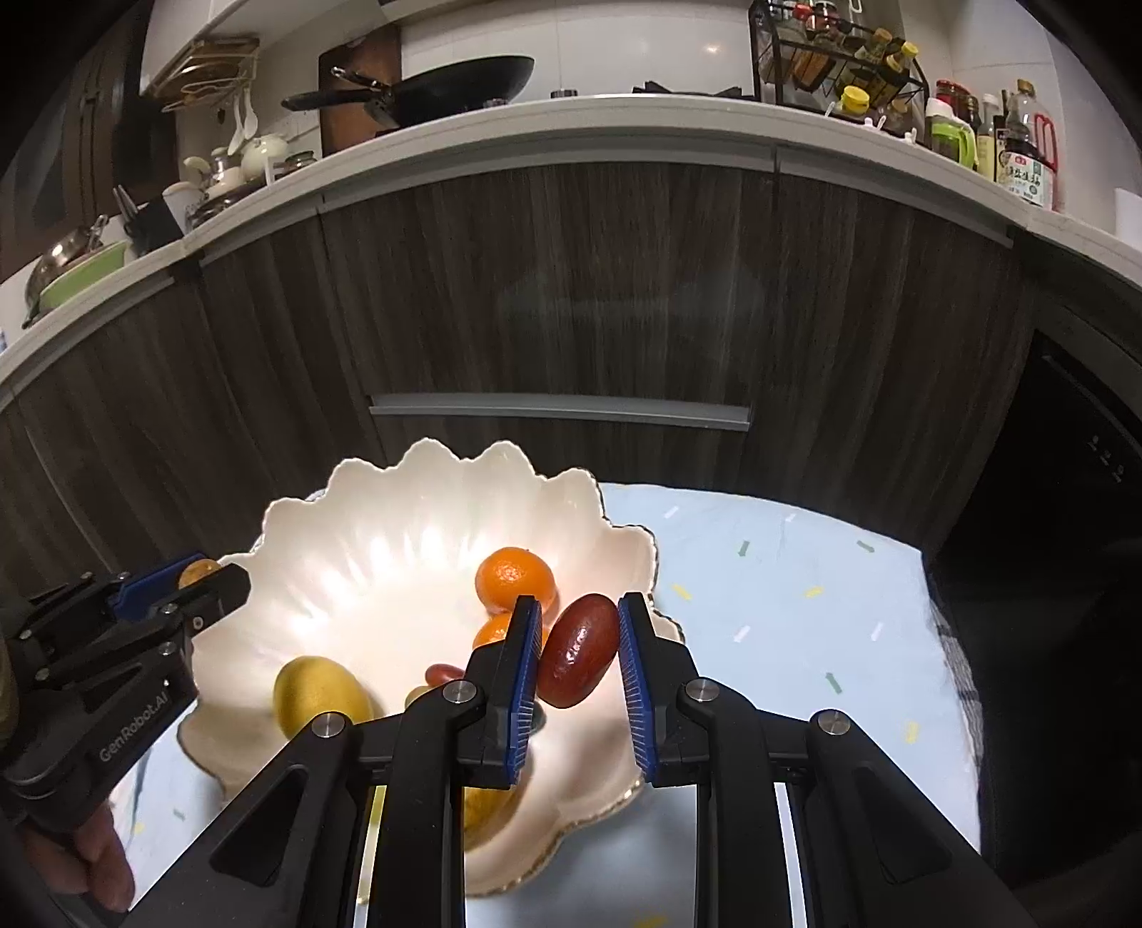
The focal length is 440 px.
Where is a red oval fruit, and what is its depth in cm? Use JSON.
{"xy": [580, 649], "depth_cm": 10.6}
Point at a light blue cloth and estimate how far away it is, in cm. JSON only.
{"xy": [794, 607], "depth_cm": 25.6}
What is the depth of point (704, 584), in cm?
27.9
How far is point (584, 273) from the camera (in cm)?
46.8
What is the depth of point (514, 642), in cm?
9.1
